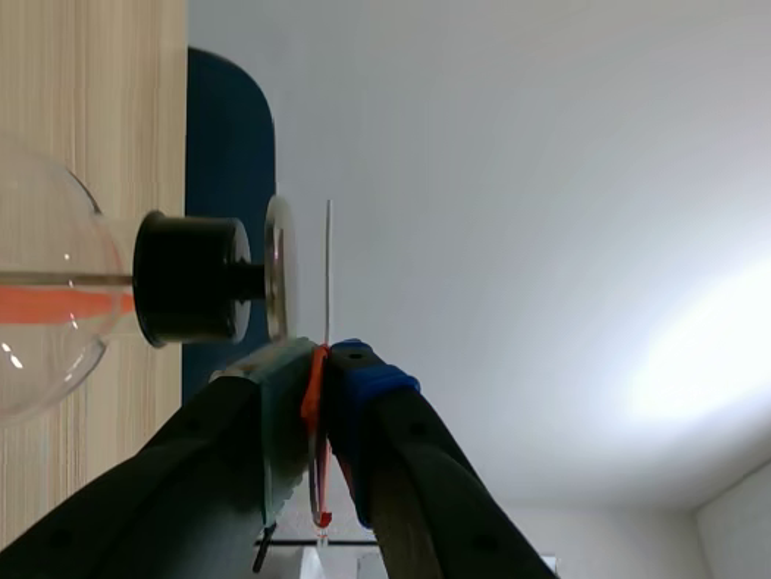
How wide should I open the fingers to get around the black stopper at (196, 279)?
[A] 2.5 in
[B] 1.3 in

B

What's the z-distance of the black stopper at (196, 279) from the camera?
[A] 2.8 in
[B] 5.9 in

B

